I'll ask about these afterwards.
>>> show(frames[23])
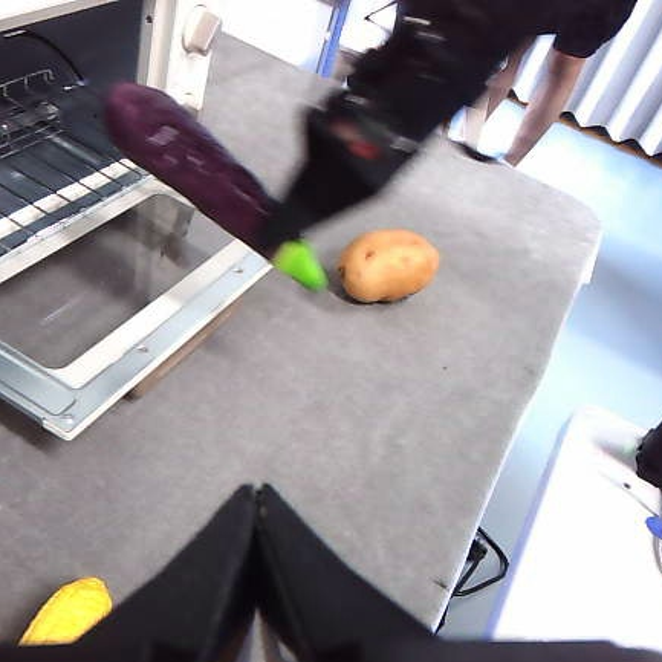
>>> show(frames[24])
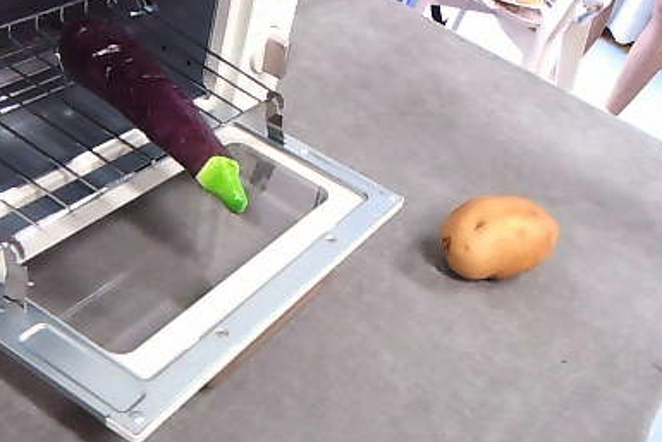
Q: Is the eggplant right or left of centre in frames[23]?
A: left
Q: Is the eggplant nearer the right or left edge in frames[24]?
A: left
